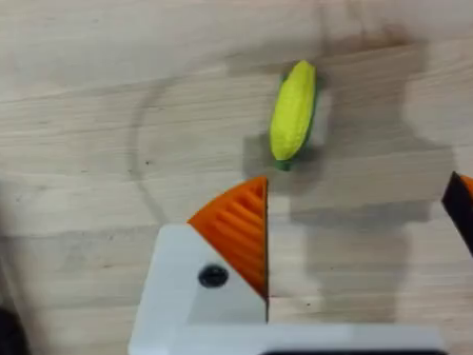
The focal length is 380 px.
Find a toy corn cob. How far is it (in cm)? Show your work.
Location: (295, 101)
Edge pixels: (282, 168), (304, 60)
Span in the image = √((304 − 282)² + (168 − 60)²) = 110 px
Physical span ≈ 9.0 cm
Distance = focal length × physical span ÷ span in the image = 380 × 9.0 ÷ 110 = 31.1 cm
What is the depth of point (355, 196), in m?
0.361
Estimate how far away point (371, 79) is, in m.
0.346
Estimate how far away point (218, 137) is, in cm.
36.6
